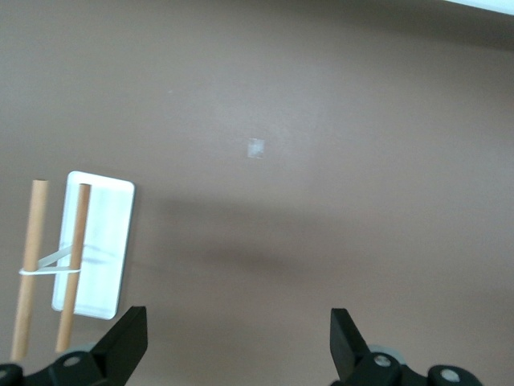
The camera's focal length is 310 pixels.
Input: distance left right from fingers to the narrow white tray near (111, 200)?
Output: left: 24 centimeters
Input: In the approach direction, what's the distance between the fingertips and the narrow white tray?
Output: 35 centimeters
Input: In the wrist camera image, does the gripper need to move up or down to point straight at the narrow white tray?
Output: up
